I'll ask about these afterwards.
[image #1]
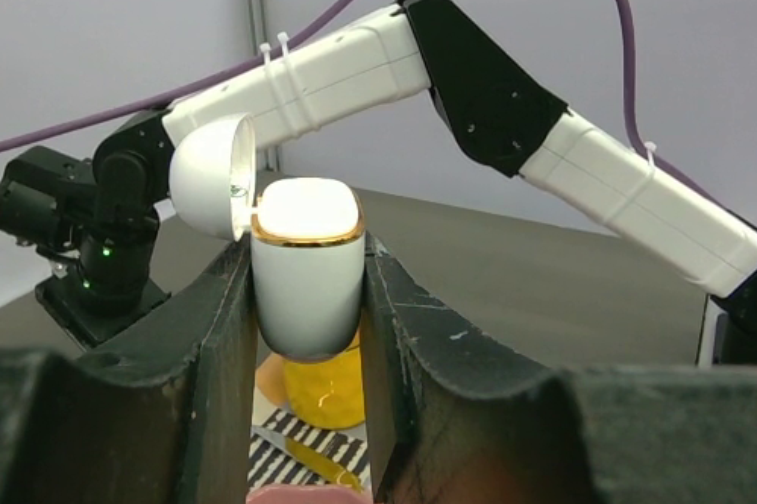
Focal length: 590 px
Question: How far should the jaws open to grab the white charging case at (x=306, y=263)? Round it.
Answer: Close to 0.02m.

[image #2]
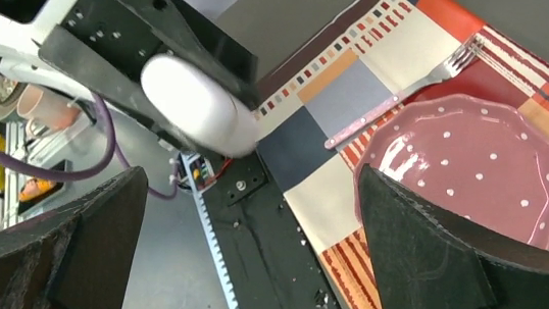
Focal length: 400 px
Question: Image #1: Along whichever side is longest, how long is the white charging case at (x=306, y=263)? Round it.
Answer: around 0.04m

